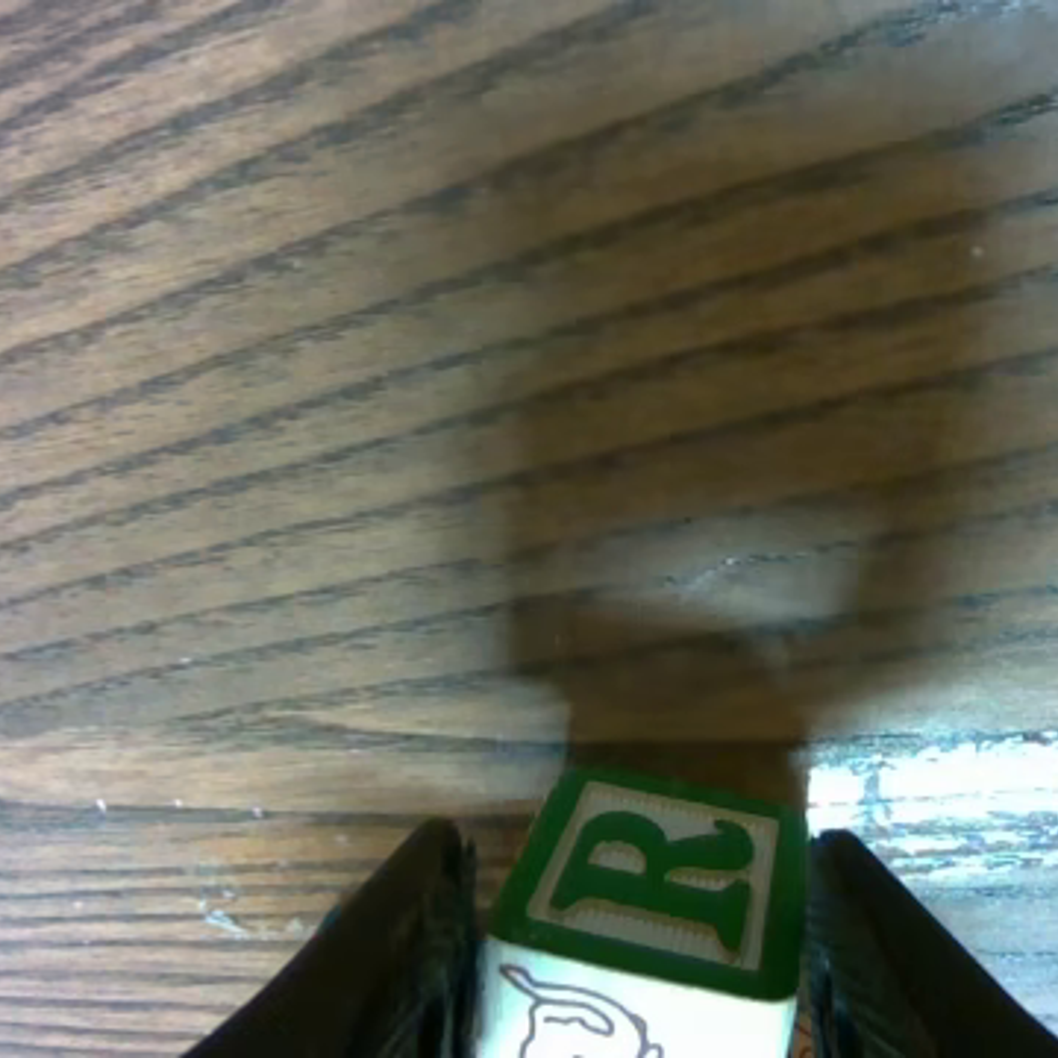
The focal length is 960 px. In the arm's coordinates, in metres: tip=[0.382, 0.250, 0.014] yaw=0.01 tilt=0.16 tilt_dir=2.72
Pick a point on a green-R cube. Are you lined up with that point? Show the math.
Green-R cube: at (665, 871)
Where the gripper would land: (660, 875)
Error right in the image ~ 0.001 m
Error up in the image ~ 0.004 m
Image right, in the arm's axes = (cos(yaw), sin(yaw)) = (cos(0.01), sin(0.01)) = (1.000, 0.010)
Image up, in the arm's axes = (-sin(yaw), cos(yaw)) = (-0.010, 1.000)
Move = error right * image right + error up * image up = 0.001 * (1.000, 0.010) + 0.004 * (-0.010, 1.000) = (0.001, 0.004) m
New position = tip + move = (0.382, 0.250) + (0.001, 0.004) = (0.383, 0.254) m
Distance to move = sqrt(0.001**2 + 0.004**2) = 0.004 m
Lined up (within 0.02 m)? 0.004 < 0.02, so yes
